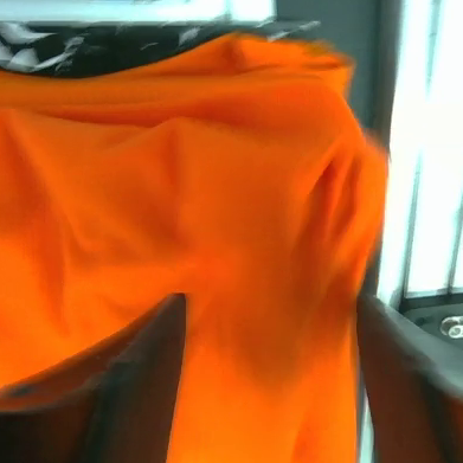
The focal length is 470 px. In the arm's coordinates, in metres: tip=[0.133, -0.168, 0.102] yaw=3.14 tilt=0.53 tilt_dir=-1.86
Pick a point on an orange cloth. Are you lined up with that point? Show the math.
Orange cloth: pixel (214, 173)
Going straight down, the gripper lands at: (251, 249)
Error right in the picture ≈ -0.013 m
Error up in the picture ≈ 0.033 m
Picture right, in the arm's axes = (cos(yaw), sin(yaw)) = (cos(3.14), sin(3.14)) = (-1.000, 0.002)
Picture up, in the arm's axes = (-sin(yaw), cos(yaw)) = (-0.002, -1.000)
Move = error right × picture right + error up × picture up = -0.013 × (-1.000, 0.002) + 0.033 × (-0.002, -1.000) = (0.013, -0.033) m
Goal = tip + move = (0.133, -0.168) + (0.013, -0.033) = (0.146, -0.201) m
Distance to move = √(0.013² + (-0.033)²) = 0.035 m
Lined up (within 0.02 m)? 0.035 ≥ 0.02, so no
